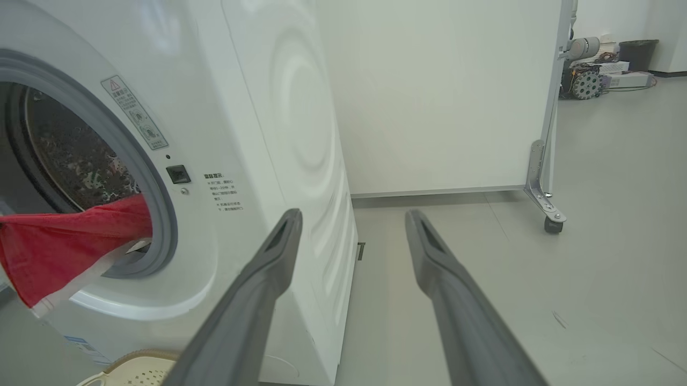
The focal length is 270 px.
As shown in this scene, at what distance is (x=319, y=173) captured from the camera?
494 millimetres

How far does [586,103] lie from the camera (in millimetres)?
1803

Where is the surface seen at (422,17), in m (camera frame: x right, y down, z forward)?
(0.216, -0.517, 0.677)

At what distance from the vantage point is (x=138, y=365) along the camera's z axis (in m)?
0.488

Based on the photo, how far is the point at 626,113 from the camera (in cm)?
150.7

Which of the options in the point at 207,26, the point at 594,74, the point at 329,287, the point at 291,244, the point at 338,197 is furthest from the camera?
the point at 594,74

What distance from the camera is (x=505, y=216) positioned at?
0.873 m

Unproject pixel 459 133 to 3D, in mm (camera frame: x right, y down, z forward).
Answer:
(373, -250, 815)

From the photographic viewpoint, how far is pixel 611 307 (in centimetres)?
53.6

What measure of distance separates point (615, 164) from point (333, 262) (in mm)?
1289

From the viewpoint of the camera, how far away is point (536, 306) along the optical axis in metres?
0.581

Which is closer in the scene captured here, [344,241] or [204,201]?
[204,201]

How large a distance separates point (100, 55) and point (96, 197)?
0.356m

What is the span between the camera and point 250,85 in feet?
0.913

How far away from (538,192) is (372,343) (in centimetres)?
73.8

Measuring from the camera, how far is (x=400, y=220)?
3.184 ft

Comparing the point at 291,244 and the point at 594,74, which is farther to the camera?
the point at 594,74

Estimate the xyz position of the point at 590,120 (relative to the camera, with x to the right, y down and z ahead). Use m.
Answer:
(1.514, -0.563, 1.515)

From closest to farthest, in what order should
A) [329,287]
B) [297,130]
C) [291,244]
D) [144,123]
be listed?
[291,244], [144,123], [297,130], [329,287]

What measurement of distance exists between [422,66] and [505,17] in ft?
0.747

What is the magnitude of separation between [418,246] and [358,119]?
80.7cm

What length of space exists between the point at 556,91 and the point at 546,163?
219 mm

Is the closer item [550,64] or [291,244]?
[291,244]
